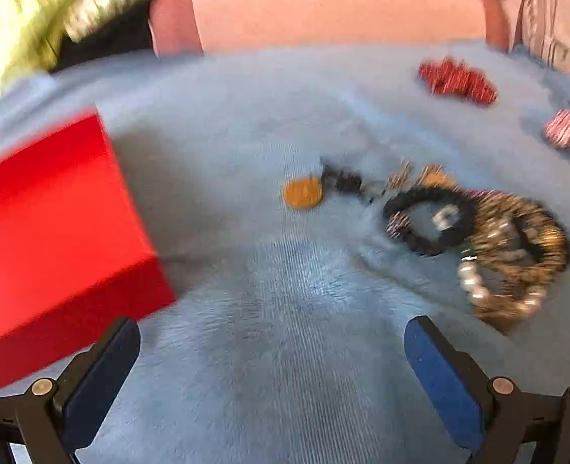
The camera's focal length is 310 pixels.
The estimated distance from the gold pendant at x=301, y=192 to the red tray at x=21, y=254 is 208 mm.
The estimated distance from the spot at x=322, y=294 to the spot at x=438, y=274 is 62 mm.
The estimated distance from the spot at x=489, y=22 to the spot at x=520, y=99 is 372 mm.
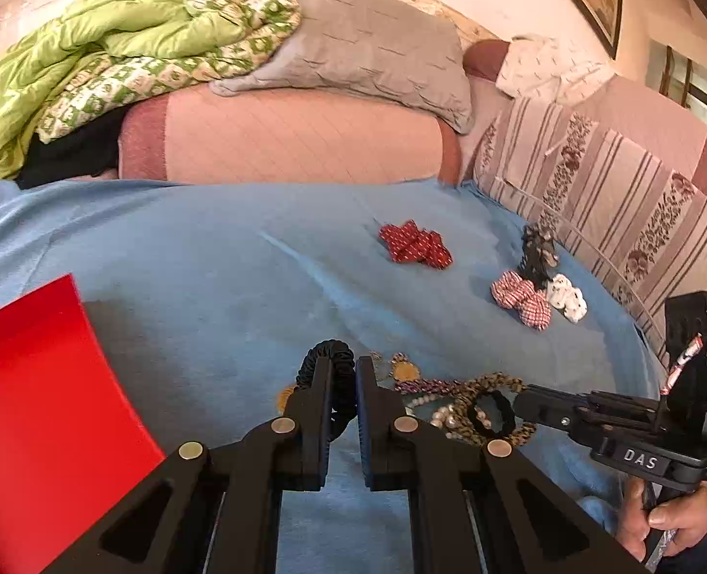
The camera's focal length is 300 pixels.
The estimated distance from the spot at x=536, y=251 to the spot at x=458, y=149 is 416 mm.
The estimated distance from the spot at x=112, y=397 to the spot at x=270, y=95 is 543 mm.
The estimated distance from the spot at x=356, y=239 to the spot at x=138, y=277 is 277 mm.
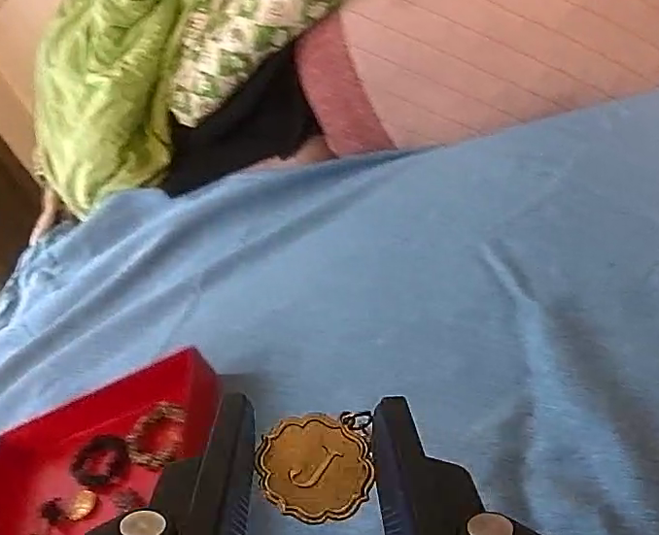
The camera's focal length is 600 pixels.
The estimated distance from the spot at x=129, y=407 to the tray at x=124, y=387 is 20 mm.
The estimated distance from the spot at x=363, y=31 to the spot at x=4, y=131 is 1014 mm.
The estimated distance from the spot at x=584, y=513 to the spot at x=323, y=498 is 187 mm.
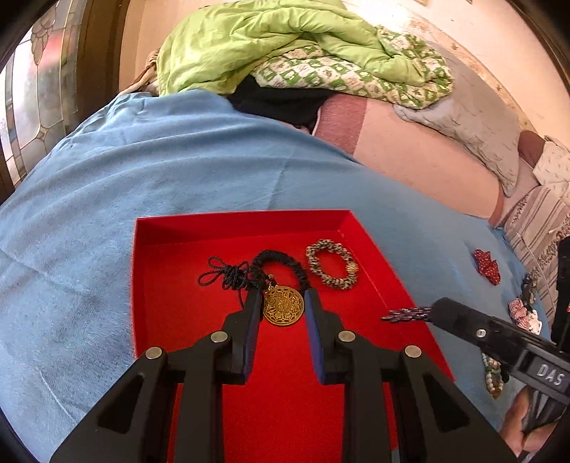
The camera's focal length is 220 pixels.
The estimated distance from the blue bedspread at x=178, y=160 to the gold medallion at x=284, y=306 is 247 mm.
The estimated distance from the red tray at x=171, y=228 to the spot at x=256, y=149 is 240 mm.
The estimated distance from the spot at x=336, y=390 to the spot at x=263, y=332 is 78 mm.
